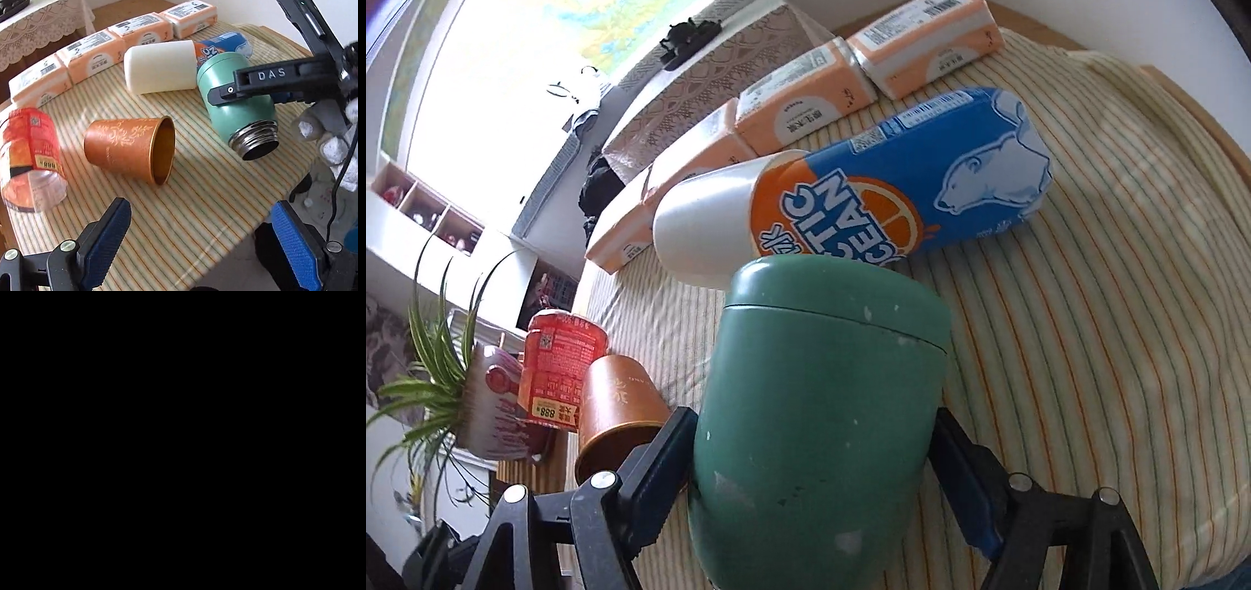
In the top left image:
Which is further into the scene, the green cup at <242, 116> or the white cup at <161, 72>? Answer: The white cup is the more distant one.
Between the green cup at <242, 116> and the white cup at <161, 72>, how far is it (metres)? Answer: Best guess: 0.145 metres.
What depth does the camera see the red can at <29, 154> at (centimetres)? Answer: Estimated at 19.5 centimetres.
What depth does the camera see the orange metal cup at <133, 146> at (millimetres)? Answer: Close to 216 millimetres.
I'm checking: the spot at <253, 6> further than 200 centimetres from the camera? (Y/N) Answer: N
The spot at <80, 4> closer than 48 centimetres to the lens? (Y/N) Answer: N
